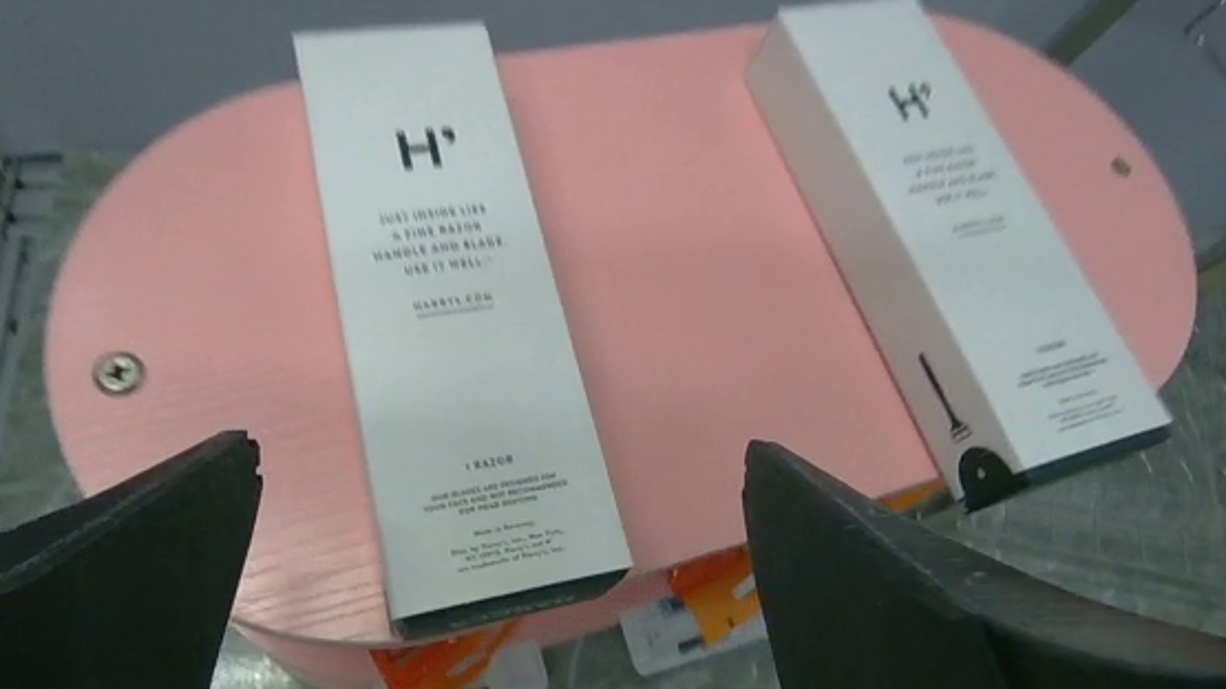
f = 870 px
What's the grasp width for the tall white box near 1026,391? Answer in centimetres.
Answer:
6.4 centimetres
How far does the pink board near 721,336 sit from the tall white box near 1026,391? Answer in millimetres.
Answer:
85 millimetres
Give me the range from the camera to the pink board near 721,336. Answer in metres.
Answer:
0.267 metres
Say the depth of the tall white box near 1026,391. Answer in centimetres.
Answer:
23.8 centimetres
